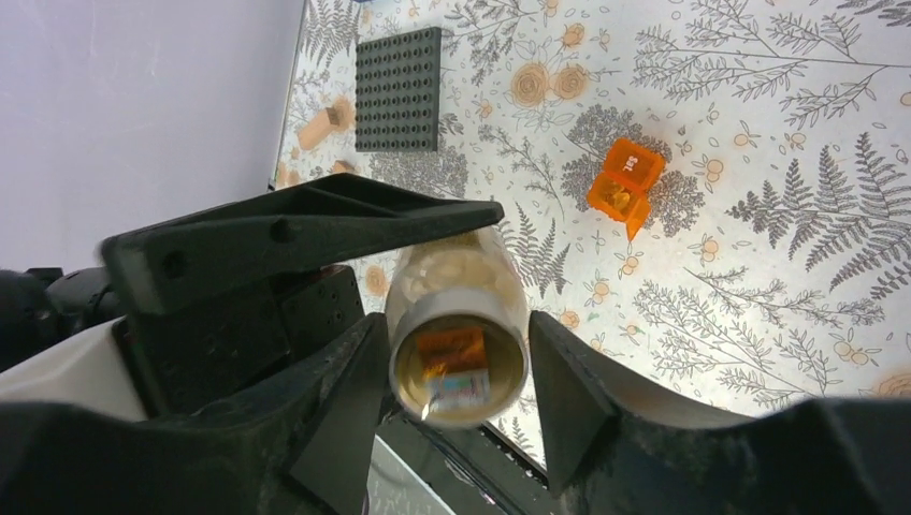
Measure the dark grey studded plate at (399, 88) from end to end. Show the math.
Actual span ~ 12.7 cm
Opposite edges: (396, 150), (399, 34)
Span in the image = sqrt((399 - 396)**2 + (150 - 34)**2) = 116 px
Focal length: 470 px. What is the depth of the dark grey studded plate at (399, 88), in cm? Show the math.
Distance = focal length * actual span / span in the image = 470 * 12.7 / 116 = 51.5 cm
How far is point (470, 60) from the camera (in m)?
0.47
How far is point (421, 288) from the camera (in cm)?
14.9
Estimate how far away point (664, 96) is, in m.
0.36
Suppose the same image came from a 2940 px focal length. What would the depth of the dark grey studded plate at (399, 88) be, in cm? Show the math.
Distance = focal length * actual span / span in the image = 2940 * 12.7 / 116 = 321.9 cm
